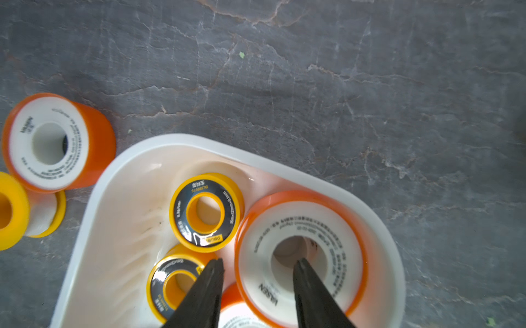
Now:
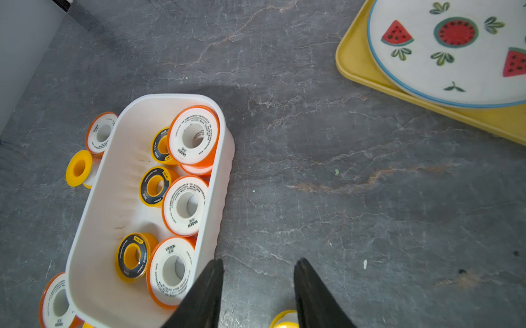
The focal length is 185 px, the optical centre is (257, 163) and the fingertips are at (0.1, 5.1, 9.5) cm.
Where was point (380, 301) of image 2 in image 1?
out of view
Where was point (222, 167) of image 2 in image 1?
out of view
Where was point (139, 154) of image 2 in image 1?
[145, 221]
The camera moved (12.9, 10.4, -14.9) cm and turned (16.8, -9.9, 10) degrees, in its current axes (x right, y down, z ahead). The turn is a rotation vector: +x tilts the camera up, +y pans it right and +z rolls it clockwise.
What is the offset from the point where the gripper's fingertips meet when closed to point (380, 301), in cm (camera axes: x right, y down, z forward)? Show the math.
In image 1: out of view, so can't triangulate
Depth by eye ≈ 18.4 cm
Right of the camera ≈ 12.3 cm
Down from the camera ≈ 12.9 cm
From the fingertips = (right, down, depth) − fingertips = (12.3, 12.9, 18.4) − (0.1, 5.1, 9.5) = (12.2, 7.8, 8.9) cm
Would closing now pinch that exact spot? no
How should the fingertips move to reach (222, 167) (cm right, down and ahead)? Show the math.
In image 1: out of view, so can't triangulate
Depth by eye ≈ 21.1 cm
Right of the camera = (x − centre x) × depth / focal length = (222 − 257) × 21.1 / 185 = -4.0 cm
Down from the camera = (y − centre y) × depth / focal length = (167 − 163) × 21.1 / 185 = 0.5 cm
From the fingertips = (right, down, depth) − fingertips = (-4.0, 0.5, 21.1) − (0.1, 5.1, 9.5) = (-4.1, -4.6, 11.6) cm
Would closing now pinch that exact spot? no
